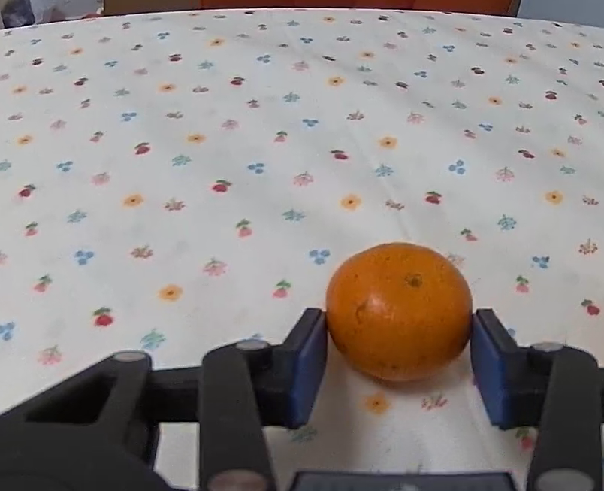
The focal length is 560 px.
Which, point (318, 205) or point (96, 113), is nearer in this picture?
point (318, 205)

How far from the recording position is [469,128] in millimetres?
261

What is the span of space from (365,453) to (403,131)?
156 millimetres

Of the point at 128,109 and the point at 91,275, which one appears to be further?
the point at 128,109

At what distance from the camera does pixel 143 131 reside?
253 millimetres

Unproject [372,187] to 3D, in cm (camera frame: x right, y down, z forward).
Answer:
(2.9, -2.4, 23.3)

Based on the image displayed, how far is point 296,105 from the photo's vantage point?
0.27 m

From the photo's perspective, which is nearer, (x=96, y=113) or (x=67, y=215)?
(x=67, y=215)

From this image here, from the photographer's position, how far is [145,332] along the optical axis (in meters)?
0.18

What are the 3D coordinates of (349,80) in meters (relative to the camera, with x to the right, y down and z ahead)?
(0.024, -0.087, 0.284)

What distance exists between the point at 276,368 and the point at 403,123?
177mm

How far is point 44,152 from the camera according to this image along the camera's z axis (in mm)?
243

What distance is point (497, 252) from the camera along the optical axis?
211 millimetres

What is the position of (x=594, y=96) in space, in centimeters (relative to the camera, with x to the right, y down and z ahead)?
(17.7, -9.0, 29.9)

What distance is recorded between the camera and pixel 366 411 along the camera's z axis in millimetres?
166

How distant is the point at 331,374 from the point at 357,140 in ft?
0.41

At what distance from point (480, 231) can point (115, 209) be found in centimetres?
15.0

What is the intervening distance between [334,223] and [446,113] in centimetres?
9.8

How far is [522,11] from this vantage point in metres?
1.73

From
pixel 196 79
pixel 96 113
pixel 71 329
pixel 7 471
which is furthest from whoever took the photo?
pixel 196 79

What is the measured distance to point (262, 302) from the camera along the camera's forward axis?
193 mm

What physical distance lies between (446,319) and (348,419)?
0.151 ft

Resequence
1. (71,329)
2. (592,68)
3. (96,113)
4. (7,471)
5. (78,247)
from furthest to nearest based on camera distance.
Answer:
(592,68), (96,113), (78,247), (71,329), (7,471)
